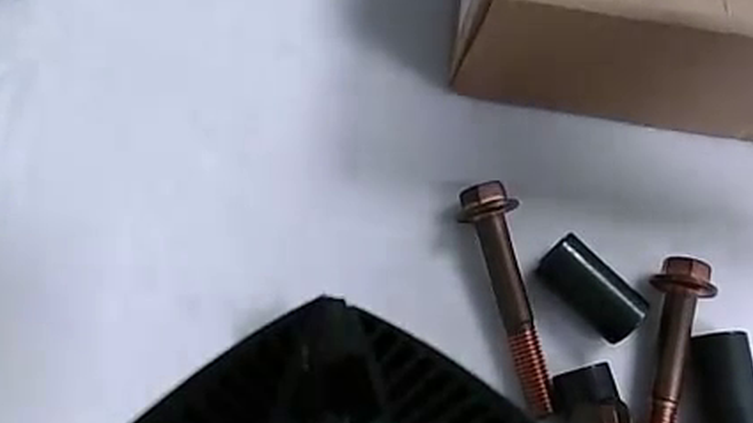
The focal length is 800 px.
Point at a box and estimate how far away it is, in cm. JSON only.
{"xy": [670, 66], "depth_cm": 23.9}
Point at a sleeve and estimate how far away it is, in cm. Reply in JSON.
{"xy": [590, 285], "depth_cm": 24.8}
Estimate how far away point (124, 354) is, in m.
0.236
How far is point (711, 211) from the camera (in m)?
0.277
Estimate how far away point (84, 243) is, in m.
0.245
